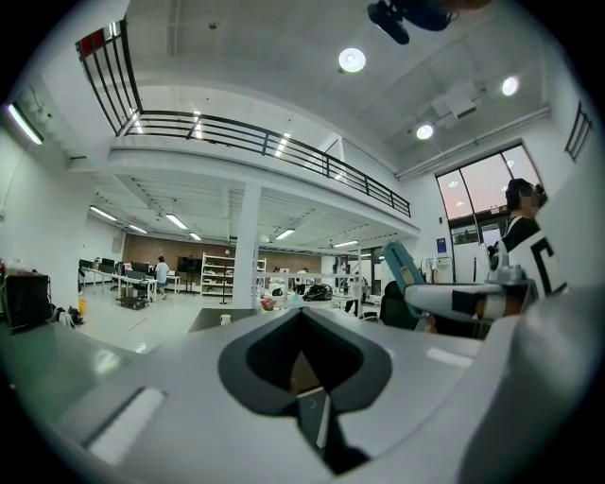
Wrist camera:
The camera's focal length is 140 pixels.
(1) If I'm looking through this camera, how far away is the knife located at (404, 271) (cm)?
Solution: 14.5 cm
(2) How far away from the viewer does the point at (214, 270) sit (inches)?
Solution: 223.8 in
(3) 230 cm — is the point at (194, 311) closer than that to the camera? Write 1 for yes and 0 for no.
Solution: 0
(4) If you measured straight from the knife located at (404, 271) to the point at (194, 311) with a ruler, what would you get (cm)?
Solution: 487.8 cm
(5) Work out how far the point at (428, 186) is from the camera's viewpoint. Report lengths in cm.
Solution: 390.1 cm
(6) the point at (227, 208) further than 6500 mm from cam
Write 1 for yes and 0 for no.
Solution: 0
